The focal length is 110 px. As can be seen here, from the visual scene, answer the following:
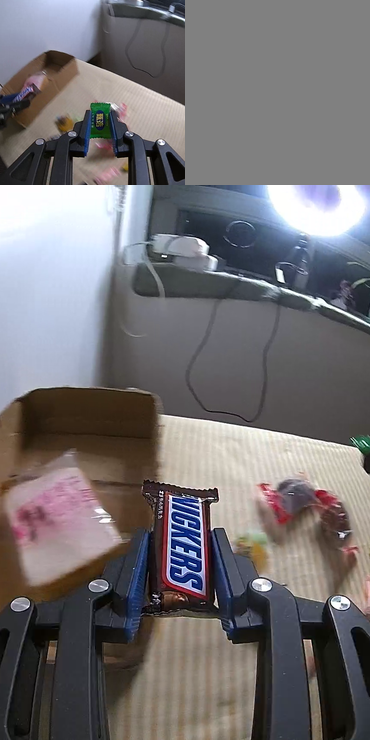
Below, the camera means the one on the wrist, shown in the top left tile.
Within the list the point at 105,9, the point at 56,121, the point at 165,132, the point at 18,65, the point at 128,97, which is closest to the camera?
the point at 165,132

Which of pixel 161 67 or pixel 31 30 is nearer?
pixel 31 30

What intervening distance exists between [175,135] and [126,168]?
5.37 inches

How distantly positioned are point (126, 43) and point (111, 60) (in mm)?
188

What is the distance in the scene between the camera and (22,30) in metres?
0.254

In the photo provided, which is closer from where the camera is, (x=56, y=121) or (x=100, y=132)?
(x=100, y=132)

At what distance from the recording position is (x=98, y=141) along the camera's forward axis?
0.209 meters

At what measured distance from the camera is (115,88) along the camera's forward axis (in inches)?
11.52

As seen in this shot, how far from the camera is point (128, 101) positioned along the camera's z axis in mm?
260

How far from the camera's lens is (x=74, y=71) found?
0.322 meters

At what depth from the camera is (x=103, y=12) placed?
47.1cm

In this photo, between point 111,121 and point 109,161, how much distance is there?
5.38 inches

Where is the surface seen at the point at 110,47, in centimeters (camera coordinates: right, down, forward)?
(10.9, -28.3, 61.4)

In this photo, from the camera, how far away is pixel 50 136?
22.2cm

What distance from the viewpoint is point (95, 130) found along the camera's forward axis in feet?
0.370

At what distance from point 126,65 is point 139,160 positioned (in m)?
0.635

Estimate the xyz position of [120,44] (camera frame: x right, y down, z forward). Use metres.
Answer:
(0.157, -0.274, 0.548)

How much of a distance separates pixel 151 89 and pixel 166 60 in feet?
0.745

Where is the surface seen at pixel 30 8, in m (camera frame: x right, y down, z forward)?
(-0.214, -0.276, 0.226)

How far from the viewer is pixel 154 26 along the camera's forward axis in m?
0.353

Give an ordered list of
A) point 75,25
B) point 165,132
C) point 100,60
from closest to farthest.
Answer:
point 165,132 < point 75,25 < point 100,60

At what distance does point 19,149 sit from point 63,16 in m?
0.488

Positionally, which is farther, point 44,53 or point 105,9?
point 105,9
